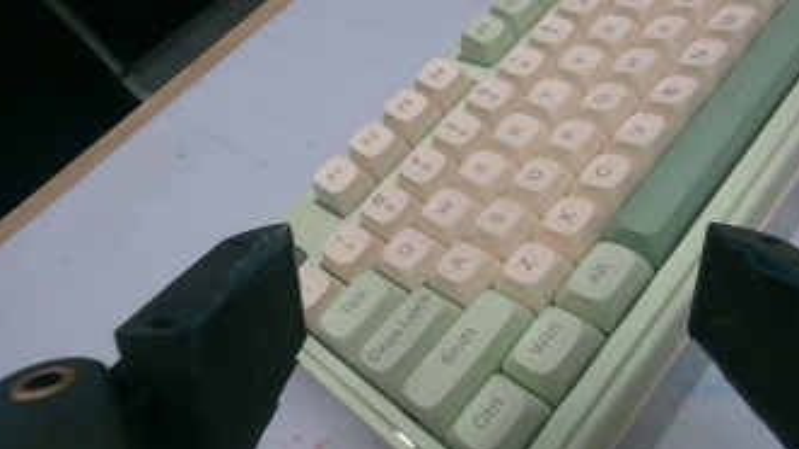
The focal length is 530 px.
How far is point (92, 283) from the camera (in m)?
0.27
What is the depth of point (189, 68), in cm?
45.1
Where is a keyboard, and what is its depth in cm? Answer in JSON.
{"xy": [614, 121], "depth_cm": 16.9}
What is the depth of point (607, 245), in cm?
14.2
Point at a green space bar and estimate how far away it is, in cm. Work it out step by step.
Position in the image: (652, 220)
Edge pixels: (705, 104), (751, 139)
Size in the image = √((751 - 705)² + (139 - 104)²) = 58 px
Real size ≈ 1.7 cm
Distance = focal length × real size / size in the image = 530 × 1.7 / 58 = 15.5 cm
